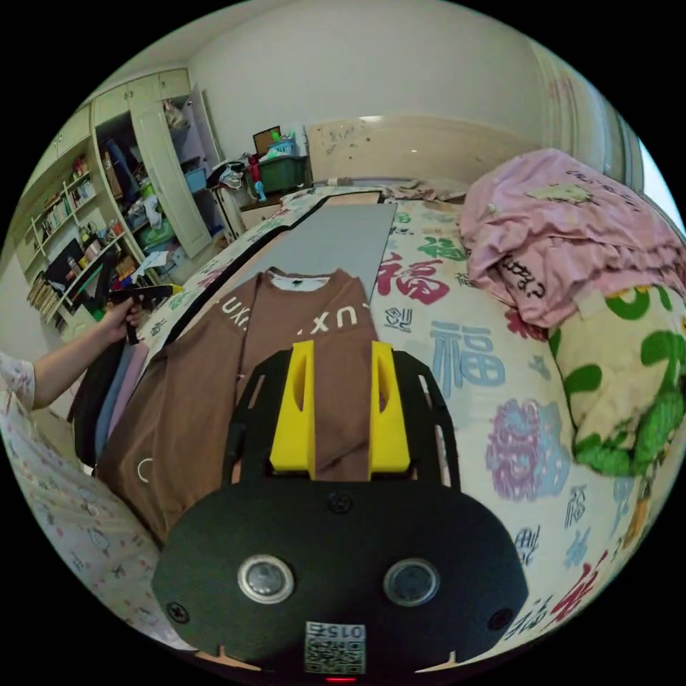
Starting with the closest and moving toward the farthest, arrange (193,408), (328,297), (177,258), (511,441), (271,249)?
(511,441)
(193,408)
(328,297)
(271,249)
(177,258)

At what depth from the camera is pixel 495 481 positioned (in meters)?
0.213

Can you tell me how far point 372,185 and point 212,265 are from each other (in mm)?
1482

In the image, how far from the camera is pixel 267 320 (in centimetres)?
46.0

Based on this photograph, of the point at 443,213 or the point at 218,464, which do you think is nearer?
the point at 218,464

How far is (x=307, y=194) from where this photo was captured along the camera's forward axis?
141.6 centimetres

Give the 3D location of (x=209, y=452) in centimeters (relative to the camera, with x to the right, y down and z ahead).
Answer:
(-23.4, 17.7, 27.5)

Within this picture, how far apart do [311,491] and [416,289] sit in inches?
19.86

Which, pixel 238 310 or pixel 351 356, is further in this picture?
pixel 238 310

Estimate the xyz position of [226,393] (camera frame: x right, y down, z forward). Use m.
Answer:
(-0.230, 0.085, 0.347)

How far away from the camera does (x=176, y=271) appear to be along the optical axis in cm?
198.0

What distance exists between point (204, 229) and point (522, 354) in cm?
341.0

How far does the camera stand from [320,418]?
30.0cm

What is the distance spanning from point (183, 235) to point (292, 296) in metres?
2.712

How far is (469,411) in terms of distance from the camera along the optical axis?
0.289 metres

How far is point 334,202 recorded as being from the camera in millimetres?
1151

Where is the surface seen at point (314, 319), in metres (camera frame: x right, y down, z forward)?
(-0.068, -0.065, 0.434)

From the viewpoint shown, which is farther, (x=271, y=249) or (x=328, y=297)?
(x=271, y=249)

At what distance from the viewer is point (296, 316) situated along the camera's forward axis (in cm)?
45.1

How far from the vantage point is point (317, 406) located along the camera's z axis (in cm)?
31.2

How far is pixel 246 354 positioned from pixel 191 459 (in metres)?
0.241

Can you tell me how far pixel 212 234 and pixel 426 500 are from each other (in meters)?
3.551

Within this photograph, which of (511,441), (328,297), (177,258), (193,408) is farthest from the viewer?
(177,258)
